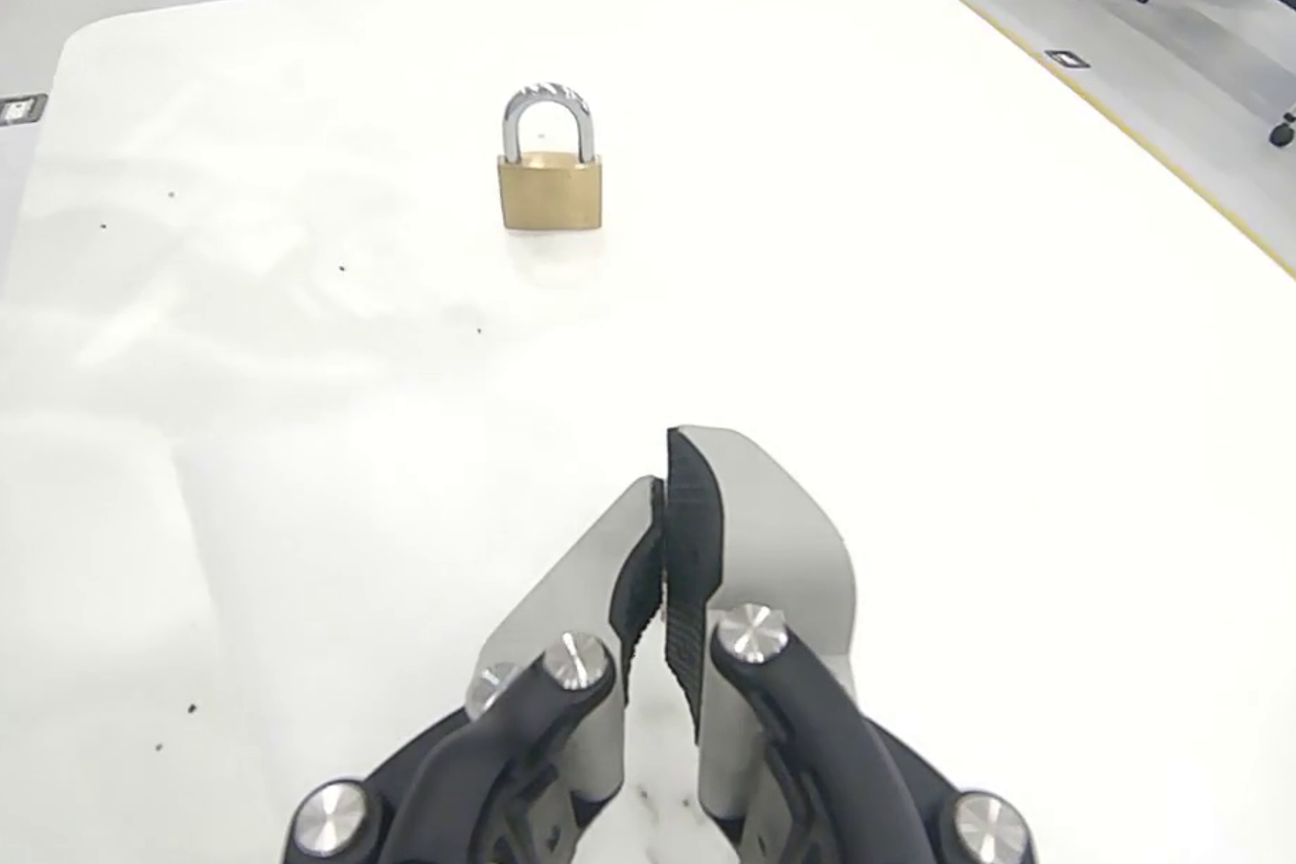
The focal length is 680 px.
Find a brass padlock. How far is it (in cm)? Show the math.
Pixel: (549, 192)
Endpoints: (502, 157), (597, 157)
Size in the image = 597 - 502 = 95 px
Actual size ≈ 4.2 cm
Depth = focal length · actual size / size in the image = 680 · 4.2 / 95 = 30.1 cm
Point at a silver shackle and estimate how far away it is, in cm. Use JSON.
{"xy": [525, 98], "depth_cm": 27.4}
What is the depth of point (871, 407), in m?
0.261
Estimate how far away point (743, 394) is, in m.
0.262
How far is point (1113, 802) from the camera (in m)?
0.182
